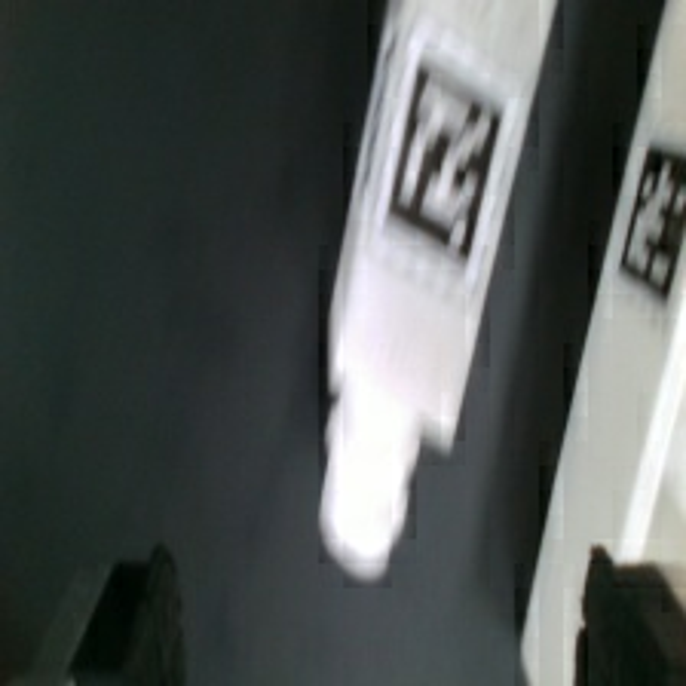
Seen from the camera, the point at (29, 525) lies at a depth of 0.14 m.
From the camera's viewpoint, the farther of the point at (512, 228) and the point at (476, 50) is the point at (512, 228).
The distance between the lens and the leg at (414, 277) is 0.11 m.
